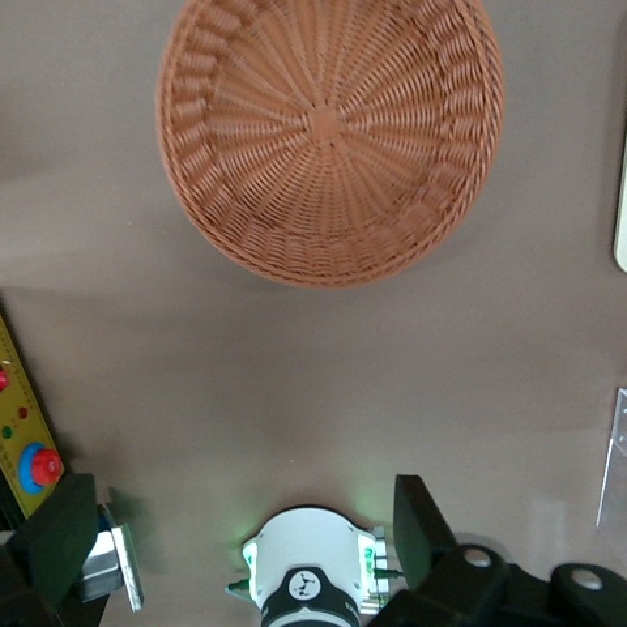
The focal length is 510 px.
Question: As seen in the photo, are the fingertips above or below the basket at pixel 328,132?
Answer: The fingertips appear below the basket at pixel 328,132 in the photo.

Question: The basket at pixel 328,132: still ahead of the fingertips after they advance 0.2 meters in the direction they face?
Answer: Yep.

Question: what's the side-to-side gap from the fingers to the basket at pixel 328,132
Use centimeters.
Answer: Approximately 5.3 centimeters right.

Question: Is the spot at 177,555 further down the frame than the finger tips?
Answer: Yep.

